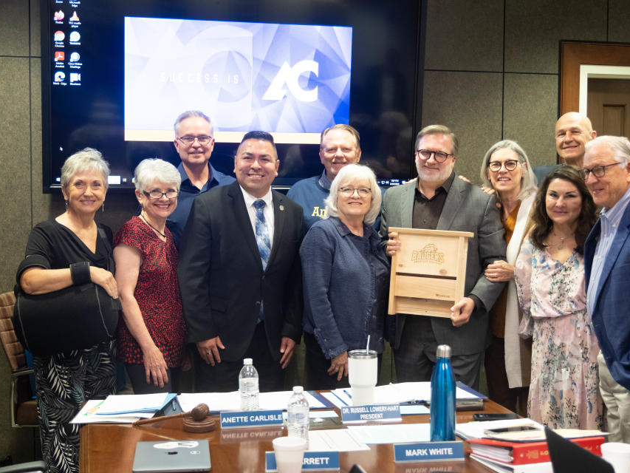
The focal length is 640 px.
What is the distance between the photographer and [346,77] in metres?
4.13

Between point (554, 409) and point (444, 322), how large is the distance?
66 centimetres

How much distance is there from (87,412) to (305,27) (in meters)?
2.83

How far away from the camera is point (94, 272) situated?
2.94 m

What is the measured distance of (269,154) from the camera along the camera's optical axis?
3308 mm

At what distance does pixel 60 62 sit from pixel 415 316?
2537 millimetres

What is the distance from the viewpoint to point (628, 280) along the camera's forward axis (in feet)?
8.48

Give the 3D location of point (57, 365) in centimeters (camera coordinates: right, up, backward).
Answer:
(-118, -59, -294)

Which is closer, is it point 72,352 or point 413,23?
point 72,352

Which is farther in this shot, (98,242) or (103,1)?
(103,1)

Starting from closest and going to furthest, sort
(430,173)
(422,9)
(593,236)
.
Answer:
(593,236) → (430,173) → (422,9)

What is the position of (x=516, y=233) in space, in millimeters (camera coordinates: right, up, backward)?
(1068, 14, -3360)

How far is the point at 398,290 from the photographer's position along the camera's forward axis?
3232 mm

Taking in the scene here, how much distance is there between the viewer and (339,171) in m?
3.48

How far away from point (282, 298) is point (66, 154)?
1.63 m

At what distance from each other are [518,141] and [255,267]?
234cm

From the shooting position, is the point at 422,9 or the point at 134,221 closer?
the point at 134,221

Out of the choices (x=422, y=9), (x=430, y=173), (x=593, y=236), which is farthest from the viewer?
(x=422, y=9)

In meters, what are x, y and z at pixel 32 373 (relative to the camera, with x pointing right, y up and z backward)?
(-1.50, -0.73, -3.40)

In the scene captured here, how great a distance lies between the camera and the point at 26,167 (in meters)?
4.00

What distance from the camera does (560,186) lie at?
120 inches

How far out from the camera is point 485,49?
446cm

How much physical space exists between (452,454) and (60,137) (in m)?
3.07
